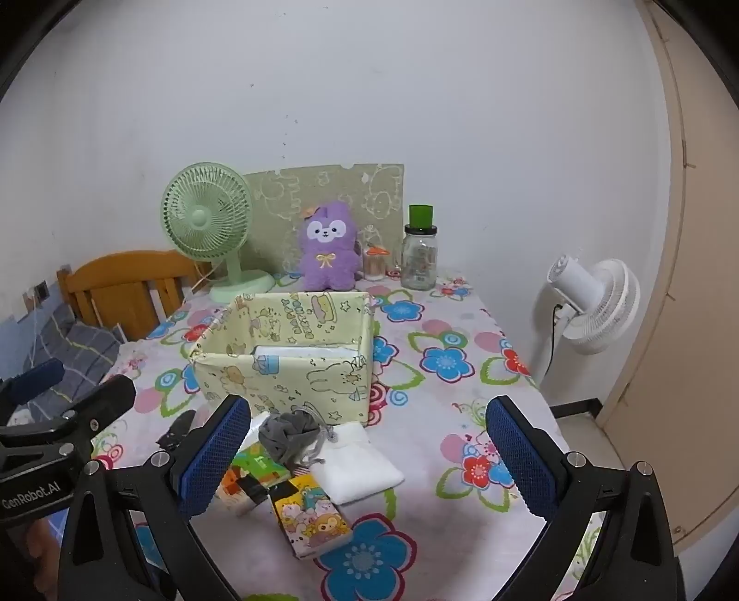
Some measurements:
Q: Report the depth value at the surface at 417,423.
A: roughly 30.5 centimeters
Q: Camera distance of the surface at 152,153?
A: roughly 56.9 centimeters
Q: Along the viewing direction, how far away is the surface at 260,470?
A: roughly 22.3 centimeters
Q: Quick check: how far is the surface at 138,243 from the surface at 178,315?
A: roughly 43.1 centimeters
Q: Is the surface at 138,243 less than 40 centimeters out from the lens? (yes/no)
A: no
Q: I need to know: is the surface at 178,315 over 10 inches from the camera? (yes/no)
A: yes
